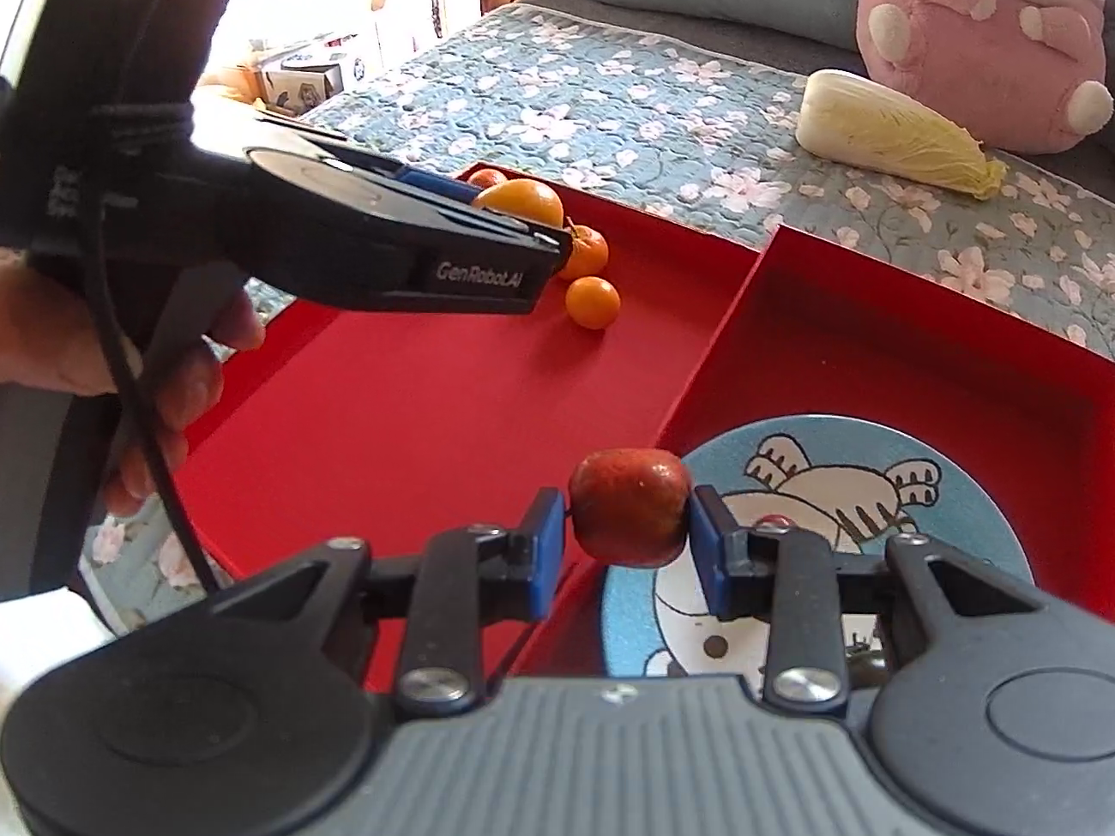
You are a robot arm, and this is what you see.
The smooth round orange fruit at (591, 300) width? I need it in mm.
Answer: around 33mm
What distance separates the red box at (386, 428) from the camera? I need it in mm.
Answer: around 341mm
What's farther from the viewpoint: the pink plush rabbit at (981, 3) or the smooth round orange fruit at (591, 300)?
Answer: the pink plush rabbit
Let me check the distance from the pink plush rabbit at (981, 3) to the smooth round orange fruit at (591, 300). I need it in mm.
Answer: around 528mm
